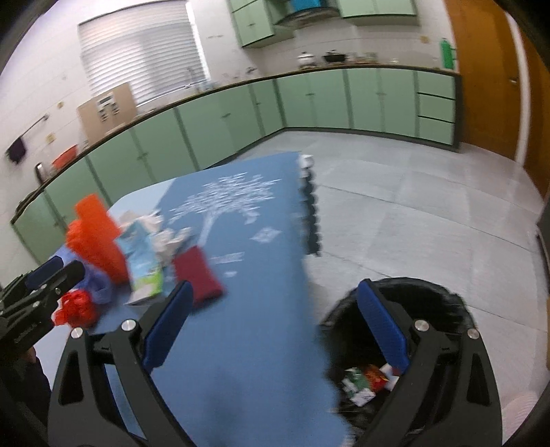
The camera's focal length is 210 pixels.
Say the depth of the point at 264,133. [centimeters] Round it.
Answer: Maybe 231 cm.
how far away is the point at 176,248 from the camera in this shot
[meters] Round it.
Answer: 0.27 m, roughly.
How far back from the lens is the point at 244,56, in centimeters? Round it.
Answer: Somewhere near 223 cm.
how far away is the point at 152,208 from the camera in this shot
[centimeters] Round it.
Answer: Roughly 42 cm.
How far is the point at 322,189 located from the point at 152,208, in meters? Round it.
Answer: Just about 1.04 m.
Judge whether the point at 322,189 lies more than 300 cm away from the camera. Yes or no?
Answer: no
